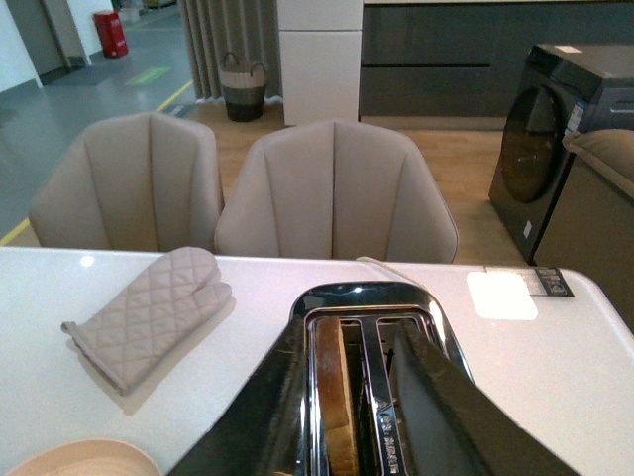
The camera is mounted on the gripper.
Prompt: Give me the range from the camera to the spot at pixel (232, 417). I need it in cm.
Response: 6.6 cm.

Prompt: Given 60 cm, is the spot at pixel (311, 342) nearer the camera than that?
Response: Yes.

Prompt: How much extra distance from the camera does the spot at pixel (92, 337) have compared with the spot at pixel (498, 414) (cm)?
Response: 48.4 cm.

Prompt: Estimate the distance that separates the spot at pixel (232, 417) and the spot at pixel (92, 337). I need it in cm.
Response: 58.1 cm.

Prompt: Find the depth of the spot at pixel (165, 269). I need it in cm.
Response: 67.9 cm.

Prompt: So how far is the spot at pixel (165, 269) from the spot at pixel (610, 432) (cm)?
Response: 68.0 cm.

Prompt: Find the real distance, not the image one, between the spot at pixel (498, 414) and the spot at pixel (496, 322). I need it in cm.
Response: 61.7 cm.

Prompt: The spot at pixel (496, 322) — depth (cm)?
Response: 62.2 cm.

